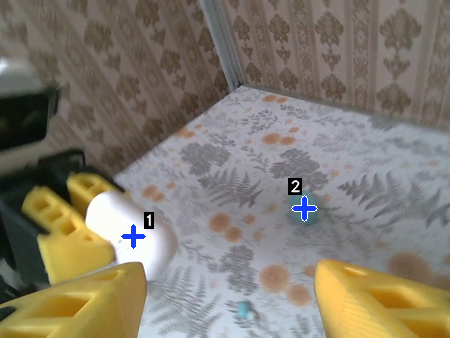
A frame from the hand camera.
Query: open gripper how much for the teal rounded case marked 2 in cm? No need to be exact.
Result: approximately 4 centimetres
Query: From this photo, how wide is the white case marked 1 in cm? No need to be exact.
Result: approximately 3 centimetres
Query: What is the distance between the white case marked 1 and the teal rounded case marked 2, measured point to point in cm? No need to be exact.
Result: approximately 33 centimetres
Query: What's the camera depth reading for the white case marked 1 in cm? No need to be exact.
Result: approximately 15 centimetres
